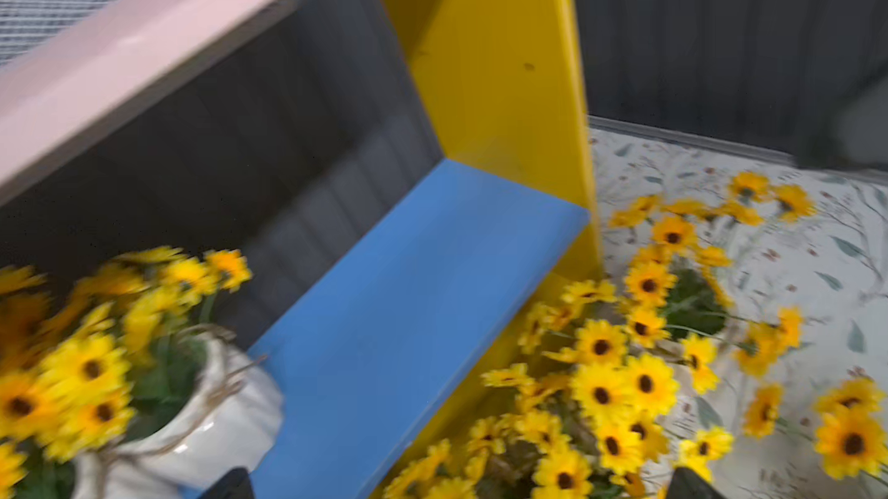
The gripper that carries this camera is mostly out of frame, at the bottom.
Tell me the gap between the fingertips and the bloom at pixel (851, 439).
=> About 25.7 centimeters straight-line.
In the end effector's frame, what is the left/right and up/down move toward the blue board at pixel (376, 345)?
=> The sideways and vertical offset from the gripper's axis to the blue board at pixel (376, 345) is 6.9 centimeters to the left and 14.3 centimeters down.
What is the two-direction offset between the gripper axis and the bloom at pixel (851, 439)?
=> The sideways and vertical offset from the gripper's axis to the bloom at pixel (851, 439) is 21.5 centimeters to the right and 10.2 centimeters down.
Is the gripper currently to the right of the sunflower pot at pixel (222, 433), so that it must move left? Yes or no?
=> yes
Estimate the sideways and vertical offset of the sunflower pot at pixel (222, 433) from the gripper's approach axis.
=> Move the gripper 16.5 centimeters to the left and 15.3 centimeters down.
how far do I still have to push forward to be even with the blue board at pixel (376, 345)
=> 22.5 centimeters more.
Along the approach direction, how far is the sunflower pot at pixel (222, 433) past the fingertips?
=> It's 14.7 centimeters.
